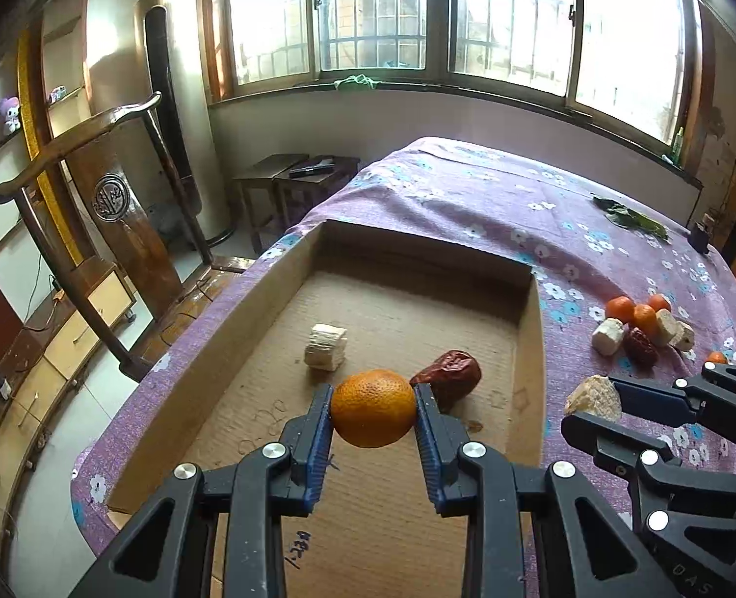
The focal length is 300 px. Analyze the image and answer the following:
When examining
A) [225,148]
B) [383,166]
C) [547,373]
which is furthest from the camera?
[225,148]

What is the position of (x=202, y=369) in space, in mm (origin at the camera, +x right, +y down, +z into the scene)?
(-108, 45, 172)

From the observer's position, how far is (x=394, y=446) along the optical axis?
0.166 m

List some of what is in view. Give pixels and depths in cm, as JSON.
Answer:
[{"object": "cardboard tray", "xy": [526, 336], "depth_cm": 21.3}, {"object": "mandarin", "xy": [373, 407], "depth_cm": 9.9}]

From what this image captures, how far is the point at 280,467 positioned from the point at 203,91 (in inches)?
77.60

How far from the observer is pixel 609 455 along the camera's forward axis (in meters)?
0.076

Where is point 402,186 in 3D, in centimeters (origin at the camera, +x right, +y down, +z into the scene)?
(5.1, -17.1, 43.4)

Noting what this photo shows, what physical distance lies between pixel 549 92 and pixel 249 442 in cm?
155.7

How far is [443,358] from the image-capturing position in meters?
0.184

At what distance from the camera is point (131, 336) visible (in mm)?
1231

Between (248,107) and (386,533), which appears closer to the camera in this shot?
(386,533)

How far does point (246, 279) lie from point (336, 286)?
0.309ft

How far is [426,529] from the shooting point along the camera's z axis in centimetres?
12.8

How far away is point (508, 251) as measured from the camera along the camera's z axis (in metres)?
0.323

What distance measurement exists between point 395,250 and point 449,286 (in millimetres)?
62

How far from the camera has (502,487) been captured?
0.194 ft

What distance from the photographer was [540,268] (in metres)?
0.301
